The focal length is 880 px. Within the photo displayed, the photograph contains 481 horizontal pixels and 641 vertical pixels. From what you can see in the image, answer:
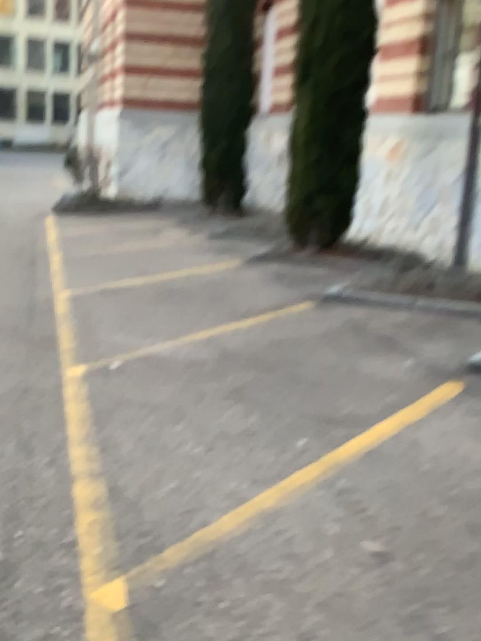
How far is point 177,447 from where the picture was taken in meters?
4.54

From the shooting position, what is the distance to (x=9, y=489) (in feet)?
12.9

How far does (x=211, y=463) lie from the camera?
14.2 feet

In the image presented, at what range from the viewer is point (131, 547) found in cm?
342

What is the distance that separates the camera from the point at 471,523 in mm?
3745

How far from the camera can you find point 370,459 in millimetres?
4398

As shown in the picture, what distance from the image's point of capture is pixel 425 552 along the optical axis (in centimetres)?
348

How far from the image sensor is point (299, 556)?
3.42m

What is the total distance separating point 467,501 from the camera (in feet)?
13.0

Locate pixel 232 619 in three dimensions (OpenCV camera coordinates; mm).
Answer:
(-28, 996, 2916)
